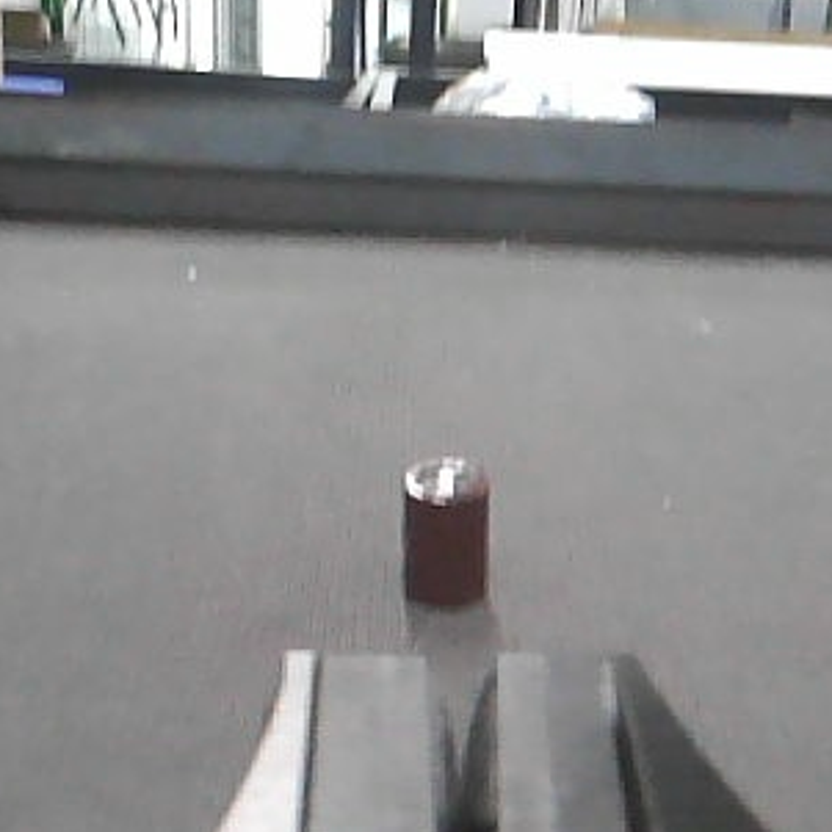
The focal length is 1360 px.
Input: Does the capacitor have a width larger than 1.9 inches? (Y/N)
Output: N
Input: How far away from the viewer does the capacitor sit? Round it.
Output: 18 inches
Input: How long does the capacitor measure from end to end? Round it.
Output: 2 inches
